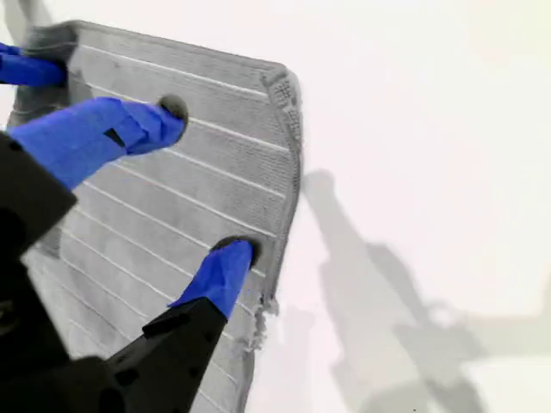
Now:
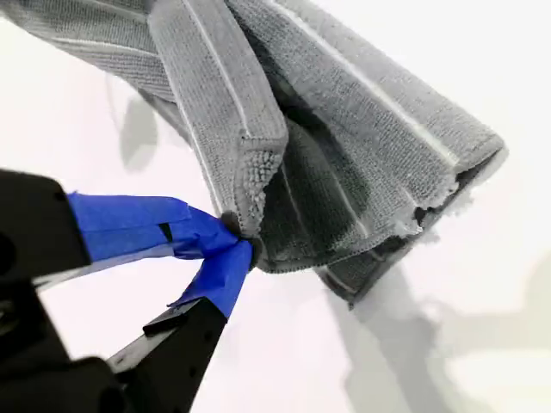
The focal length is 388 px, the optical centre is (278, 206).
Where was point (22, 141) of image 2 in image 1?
out of view
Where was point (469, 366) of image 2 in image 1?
out of view
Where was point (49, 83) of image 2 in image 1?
out of view
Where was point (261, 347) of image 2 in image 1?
out of view
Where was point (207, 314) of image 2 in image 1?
on the gripper
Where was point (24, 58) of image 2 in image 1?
out of view
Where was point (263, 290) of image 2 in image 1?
out of view
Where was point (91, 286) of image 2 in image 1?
out of view
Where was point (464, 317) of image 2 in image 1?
out of view
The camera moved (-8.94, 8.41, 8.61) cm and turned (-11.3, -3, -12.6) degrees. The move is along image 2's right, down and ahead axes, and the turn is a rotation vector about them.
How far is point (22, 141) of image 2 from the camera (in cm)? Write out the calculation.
In image 1: out of view, so can't triangulate
Estimated depth ≈ 44.3 cm
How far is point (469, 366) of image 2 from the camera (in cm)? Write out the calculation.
In image 1: out of view, so can't triangulate
Estimated depth ≈ 18.1 cm
